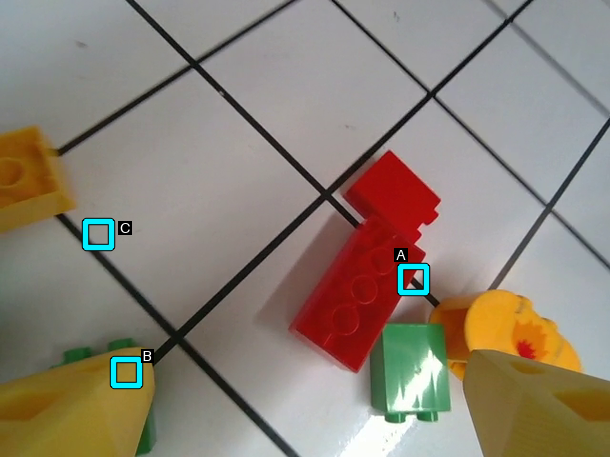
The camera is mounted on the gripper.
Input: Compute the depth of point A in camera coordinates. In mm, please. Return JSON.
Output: {"result_mm": 196}
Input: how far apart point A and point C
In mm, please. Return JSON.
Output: {"result_mm": 154}
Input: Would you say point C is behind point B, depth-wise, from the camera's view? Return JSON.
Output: {"result": true}
